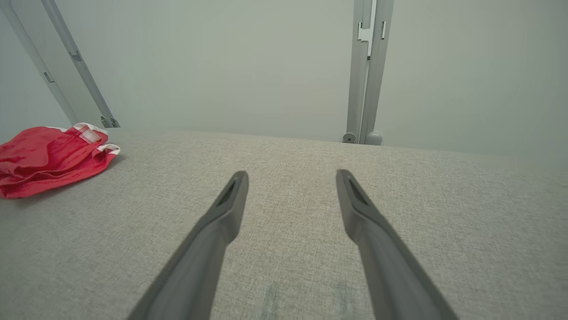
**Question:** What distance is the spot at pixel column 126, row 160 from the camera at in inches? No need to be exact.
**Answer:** approx. 13 inches

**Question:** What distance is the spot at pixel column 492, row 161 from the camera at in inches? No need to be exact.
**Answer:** approx. 11 inches

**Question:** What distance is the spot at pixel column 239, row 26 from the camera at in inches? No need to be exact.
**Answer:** approx. 22 inches

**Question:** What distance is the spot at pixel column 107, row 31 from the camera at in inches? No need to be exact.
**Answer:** approx. 27 inches

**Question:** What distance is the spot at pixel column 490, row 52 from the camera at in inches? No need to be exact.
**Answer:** approx. 17 inches

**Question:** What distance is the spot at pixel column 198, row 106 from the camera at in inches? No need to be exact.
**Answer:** approx. 29 inches

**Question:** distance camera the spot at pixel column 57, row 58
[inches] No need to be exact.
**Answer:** approx. 29 inches

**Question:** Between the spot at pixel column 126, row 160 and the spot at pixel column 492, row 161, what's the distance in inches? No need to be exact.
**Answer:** approx. 20 inches

